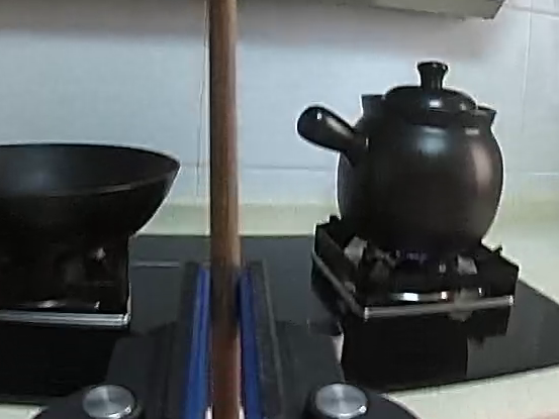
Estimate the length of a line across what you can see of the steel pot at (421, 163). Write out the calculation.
Actual size ≈ 20.2 cm
Edges: (337, 198), (494, 135)
Size in pixels = √((494 - 337)² + (198 - 135)²) = 169 px
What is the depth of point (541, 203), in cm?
110.9
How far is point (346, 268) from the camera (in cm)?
72.5
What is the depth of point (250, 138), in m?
1.009
